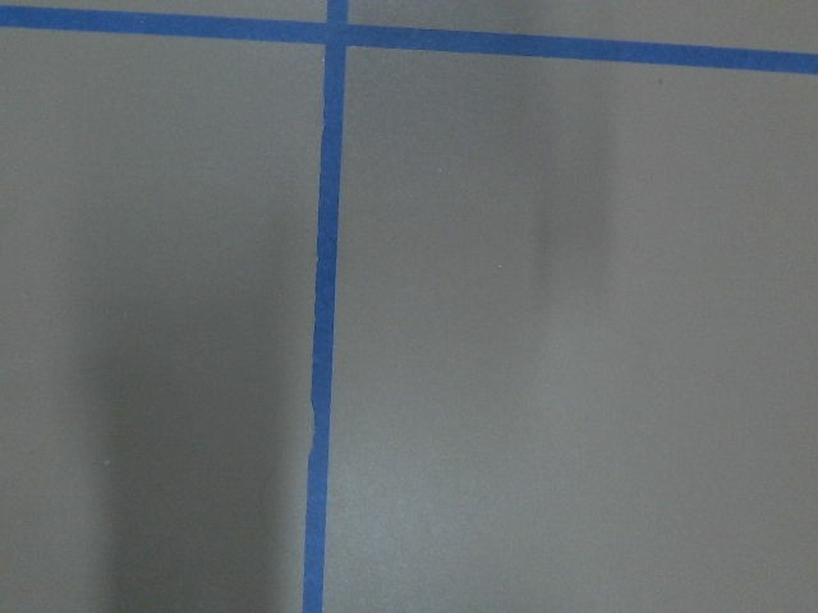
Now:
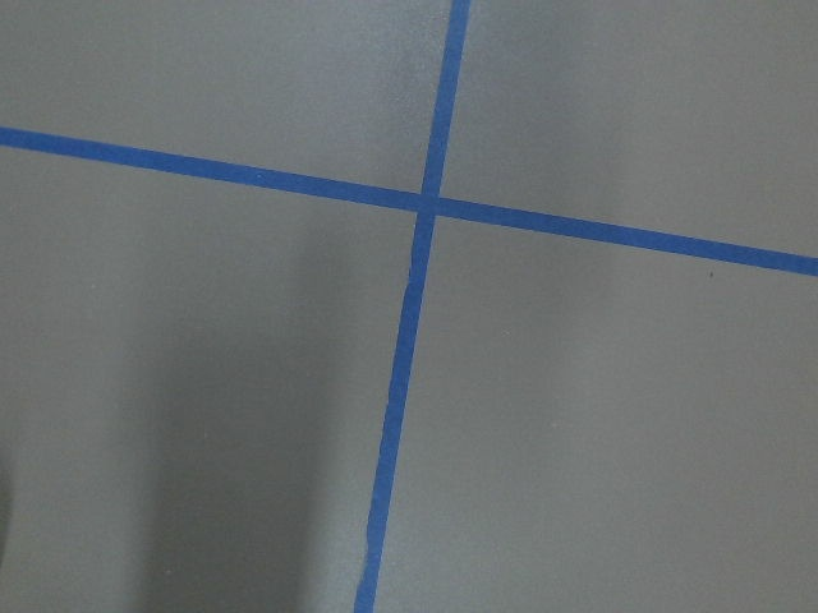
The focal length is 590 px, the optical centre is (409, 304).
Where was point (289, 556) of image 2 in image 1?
[233, 431]
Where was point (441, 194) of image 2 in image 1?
[349, 21]
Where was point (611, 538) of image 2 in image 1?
[571, 377]
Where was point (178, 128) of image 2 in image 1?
out of view
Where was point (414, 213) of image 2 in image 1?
[322, 46]
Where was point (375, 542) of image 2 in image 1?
[322, 407]
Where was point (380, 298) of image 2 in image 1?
[295, 146]
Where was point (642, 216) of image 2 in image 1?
[577, 22]
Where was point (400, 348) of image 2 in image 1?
[324, 199]
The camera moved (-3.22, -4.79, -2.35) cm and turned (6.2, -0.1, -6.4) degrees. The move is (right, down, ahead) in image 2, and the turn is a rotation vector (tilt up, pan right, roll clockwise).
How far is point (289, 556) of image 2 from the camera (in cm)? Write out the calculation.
Same point in image 1: (233, 431)
Lens distortion: small
Without the rotation = (233, 431) rotated by (-6.2, 0.1, 6.4) degrees = (212, 478)
Shift in y = 478 - 556 = -78 px
Pixels from centre = 478 - 304 = 174 px
Depth = (focal length × move down - pixels from centre × move ahead) / shift = (590 × (-4.79) - 174 × (-2.35)) / (-78) = (-2826.1 - (-408.9)) / (-78) = -2417.2 / (-78) = 31.0 cm
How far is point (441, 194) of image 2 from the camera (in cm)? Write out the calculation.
Same point in image 1: (349, 21)
Lens distortion: small
Without the rotation = (349, 21) rotated by (-6.2, 0.1, 6.4) degrees = (380, 91)
Shift in y = 91 - 194 = -103 px
Pixels from centre = 91 - 304 = -213 px
Depth = (focal length × move down - pixels from centre × move ahead) / shift = (590 × (-4.79) - (-213) × (-2.35)) / (-103) = (-2826.1 - 500.55) / (-103) = -3326.65 / (-103) = 32.3 cm
